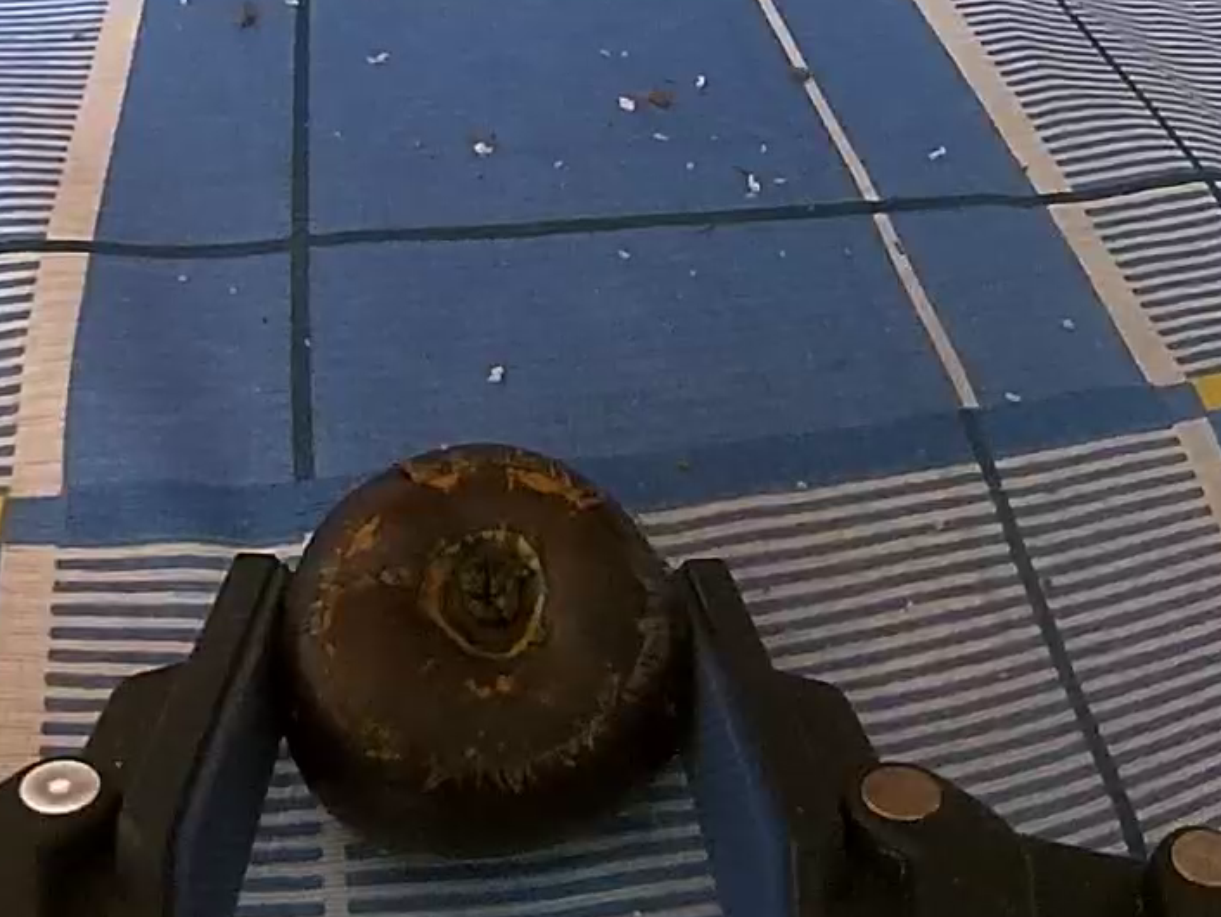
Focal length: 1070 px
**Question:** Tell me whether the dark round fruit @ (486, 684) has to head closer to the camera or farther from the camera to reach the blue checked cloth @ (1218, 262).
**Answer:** Farther

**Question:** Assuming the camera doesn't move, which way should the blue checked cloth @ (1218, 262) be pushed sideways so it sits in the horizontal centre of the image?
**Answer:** Left

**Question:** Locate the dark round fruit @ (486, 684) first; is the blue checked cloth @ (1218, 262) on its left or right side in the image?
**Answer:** Right

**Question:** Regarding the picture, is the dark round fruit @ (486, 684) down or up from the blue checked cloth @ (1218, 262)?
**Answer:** Down

